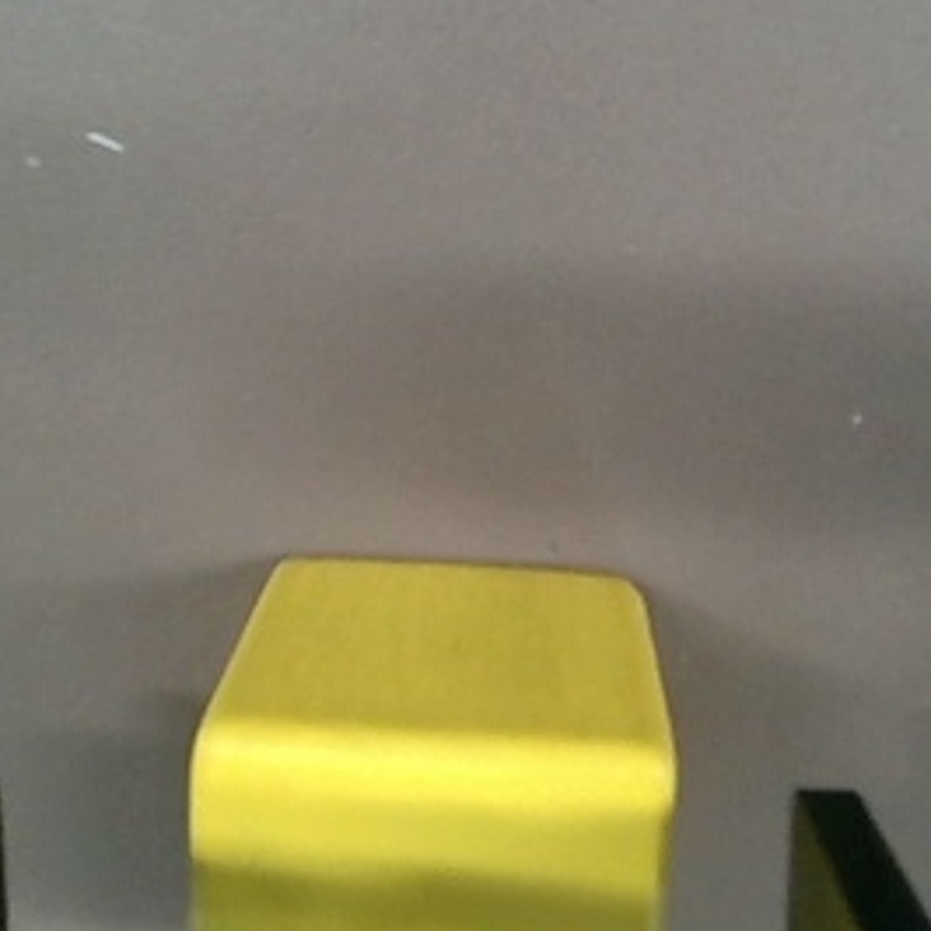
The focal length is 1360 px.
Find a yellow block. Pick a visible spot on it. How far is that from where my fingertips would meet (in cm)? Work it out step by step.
Where the fingertips would meet: pixel (409, 824), depth ≈ 16.4 cm
Yellow block: pixel (432, 799), depth ≈ 13.8 cm
Forward = object depth − fingertip depth = 13.8 − 16.4 = -2.6 cm
Right of the fingertips ≈ 0.4 cm
Down from the fingertips ≈ -1.2 cm
Total distance = √(forward² + right² + down²) = √((-2.6)² + 0.4² + (-1.2)²) = 2.9 cm
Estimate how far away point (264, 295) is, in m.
0.177
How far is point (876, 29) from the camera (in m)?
0.168
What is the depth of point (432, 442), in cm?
18.1
